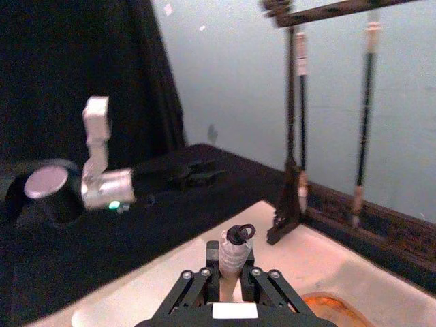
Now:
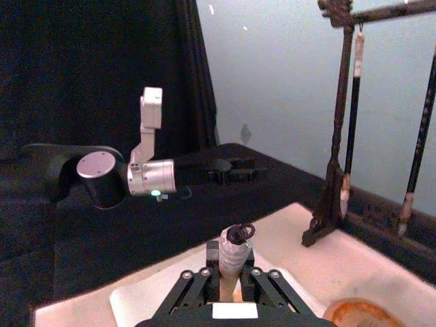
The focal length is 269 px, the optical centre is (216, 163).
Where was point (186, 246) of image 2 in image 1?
[151, 257]
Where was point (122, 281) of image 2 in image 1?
[85, 299]
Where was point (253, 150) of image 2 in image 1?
[220, 149]
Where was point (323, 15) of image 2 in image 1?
[270, 15]
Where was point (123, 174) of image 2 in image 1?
[77, 189]
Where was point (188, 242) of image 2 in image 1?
[152, 252]
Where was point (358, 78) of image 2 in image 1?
[304, 76]
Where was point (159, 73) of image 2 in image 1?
[121, 77]
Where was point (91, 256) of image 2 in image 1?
[53, 276]
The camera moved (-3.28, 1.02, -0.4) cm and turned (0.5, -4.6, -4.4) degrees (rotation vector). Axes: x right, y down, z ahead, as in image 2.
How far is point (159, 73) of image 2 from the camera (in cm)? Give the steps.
In image 1: (121, 77)
Lens distortion: small
With the camera's turn undone = (121, 77) rotated by (-0.5, 4.6, 4.4) degrees = (151, 76)
Shift in x = 151 - 159 = -8 px, too small to triangulate
Depth by eye ≈ 95.3 cm
